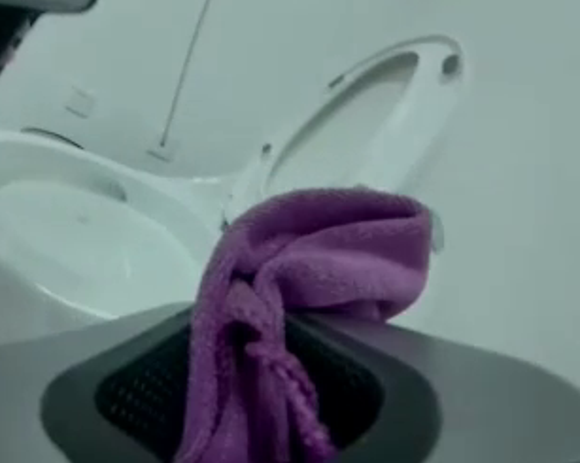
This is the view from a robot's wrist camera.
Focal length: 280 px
straight-line distance the point at <220, 118> to the purple cloth at <229, 403>	965 mm
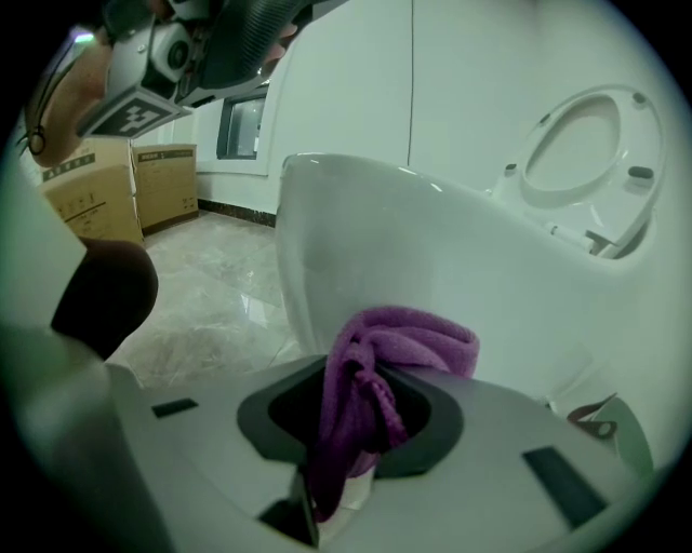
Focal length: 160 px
straight-line distance the point at <391, 151> to the point at <235, 241>	946 mm
